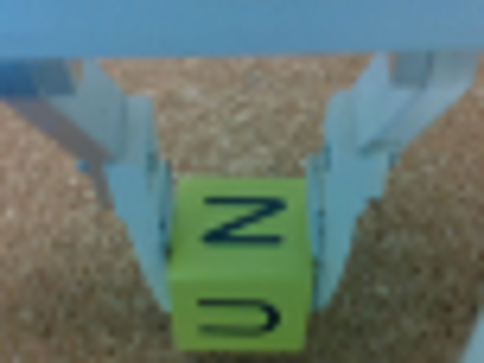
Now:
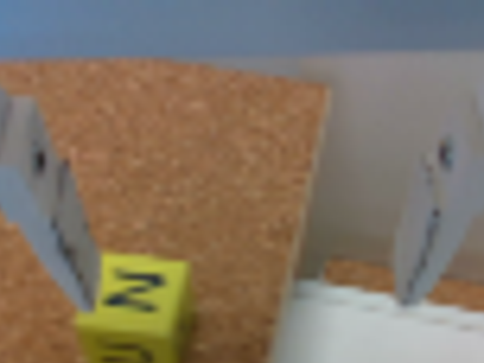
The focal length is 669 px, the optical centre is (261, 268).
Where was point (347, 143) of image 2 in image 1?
out of view
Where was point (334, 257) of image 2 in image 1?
out of view
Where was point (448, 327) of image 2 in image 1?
out of view
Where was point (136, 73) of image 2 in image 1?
out of view
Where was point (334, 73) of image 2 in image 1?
out of view
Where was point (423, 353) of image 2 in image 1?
out of view
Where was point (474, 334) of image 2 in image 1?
out of view
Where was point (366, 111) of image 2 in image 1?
out of view
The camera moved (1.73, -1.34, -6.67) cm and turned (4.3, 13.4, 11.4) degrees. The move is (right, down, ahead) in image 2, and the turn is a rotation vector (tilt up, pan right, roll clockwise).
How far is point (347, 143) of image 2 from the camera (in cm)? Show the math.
In image 1: out of view, so can't triangulate
Depth: about 48.2 cm
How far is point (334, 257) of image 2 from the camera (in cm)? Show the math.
In image 1: out of view, so can't triangulate
Depth: about 59.1 cm
